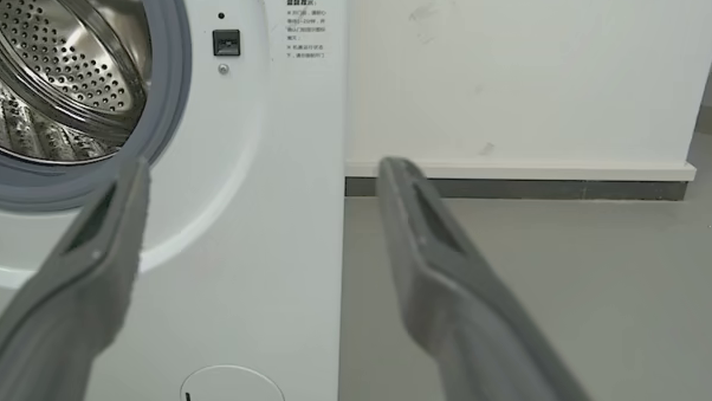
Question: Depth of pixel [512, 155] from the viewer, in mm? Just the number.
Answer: 1166

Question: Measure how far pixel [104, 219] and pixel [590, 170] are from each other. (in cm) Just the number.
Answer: 118.9

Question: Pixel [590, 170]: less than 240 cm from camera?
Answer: Yes.

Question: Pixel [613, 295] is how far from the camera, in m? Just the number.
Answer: 0.986

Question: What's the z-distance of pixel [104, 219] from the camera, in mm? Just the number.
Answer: 94

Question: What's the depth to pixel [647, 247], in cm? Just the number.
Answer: 109.6

